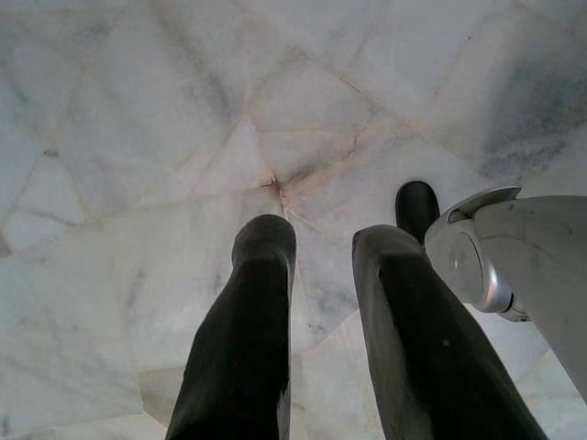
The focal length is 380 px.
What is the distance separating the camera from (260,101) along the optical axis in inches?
25.67

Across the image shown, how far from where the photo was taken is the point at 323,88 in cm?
63.3

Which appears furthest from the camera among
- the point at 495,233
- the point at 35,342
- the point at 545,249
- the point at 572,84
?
the point at 35,342

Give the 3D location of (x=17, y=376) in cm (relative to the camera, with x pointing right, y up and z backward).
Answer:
(-60.3, -33.7, -79.7)

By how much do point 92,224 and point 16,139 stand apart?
231 mm

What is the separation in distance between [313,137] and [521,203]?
43.1 cm

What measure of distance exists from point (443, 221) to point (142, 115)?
562mm

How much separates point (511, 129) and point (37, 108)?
2.864 feet

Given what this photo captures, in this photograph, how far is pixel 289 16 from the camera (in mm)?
630

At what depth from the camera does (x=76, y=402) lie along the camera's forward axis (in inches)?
30.63

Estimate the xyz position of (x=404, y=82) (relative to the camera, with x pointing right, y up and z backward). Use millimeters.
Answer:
(176, 227, -613)

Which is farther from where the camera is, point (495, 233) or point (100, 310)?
point (100, 310)

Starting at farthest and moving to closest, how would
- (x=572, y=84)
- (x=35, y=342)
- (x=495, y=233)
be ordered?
(x=35, y=342) > (x=572, y=84) > (x=495, y=233)

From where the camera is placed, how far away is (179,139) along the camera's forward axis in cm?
68.5

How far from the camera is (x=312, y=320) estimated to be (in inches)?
26.58

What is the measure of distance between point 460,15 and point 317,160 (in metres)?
0.325

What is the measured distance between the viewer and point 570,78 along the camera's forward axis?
0.581m

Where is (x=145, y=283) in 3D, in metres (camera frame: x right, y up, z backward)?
(-0.299, -0.125, -0.726)

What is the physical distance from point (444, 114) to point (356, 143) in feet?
0.491

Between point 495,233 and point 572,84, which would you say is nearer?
point 495,233

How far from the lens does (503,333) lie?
2.063 ft

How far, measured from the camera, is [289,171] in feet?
2.153

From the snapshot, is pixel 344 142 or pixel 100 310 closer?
pixel 344 142
